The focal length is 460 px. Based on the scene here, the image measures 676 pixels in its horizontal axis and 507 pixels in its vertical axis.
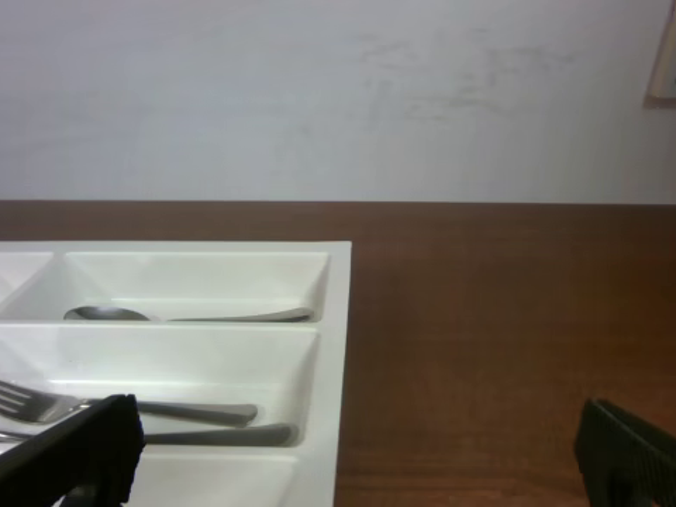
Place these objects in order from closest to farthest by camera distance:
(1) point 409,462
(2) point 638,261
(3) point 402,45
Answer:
(1) point 409,462 → (2) point 638,261 → (3) point 402,45

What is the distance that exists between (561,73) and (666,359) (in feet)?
1.159

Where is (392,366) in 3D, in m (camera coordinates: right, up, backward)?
(0.042, -0.087, -0.349)

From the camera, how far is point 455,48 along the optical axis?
52.9 cm

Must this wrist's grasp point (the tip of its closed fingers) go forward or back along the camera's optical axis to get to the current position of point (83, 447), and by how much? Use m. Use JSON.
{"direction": "back", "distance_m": 0.017}

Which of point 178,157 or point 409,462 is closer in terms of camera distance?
point 409,462

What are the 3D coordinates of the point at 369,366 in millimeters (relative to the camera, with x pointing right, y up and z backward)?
(25, -87, -350)

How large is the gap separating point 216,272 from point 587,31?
49.1 cm

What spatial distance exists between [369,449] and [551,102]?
1.554ft

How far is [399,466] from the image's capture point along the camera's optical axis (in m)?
0.275

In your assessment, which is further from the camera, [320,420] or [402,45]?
[402,45]

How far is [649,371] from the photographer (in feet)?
1.099

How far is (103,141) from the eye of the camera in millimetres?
611

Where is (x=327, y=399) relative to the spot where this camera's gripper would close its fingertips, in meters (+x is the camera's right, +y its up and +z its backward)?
(-0.009, -0.046, -0.158)

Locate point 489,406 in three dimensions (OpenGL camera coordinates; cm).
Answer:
(10.5, -10.6, -31.3)

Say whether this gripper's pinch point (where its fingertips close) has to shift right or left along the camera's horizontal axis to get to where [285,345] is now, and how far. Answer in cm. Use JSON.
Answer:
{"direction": "left", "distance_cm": 4.0}

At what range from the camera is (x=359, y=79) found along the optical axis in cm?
55.3

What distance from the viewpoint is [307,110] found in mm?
574

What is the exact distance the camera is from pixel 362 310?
41.2 centimetres

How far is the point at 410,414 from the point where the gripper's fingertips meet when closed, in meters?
0.232

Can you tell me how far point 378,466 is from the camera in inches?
10.83

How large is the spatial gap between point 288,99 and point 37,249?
0.319 meters

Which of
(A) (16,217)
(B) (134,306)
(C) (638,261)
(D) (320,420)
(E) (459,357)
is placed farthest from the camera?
(A) (16,217)

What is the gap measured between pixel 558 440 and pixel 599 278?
0.222m

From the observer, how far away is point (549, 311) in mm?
402

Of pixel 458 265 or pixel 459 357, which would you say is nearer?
pixel 459 357

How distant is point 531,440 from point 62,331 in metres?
0.330
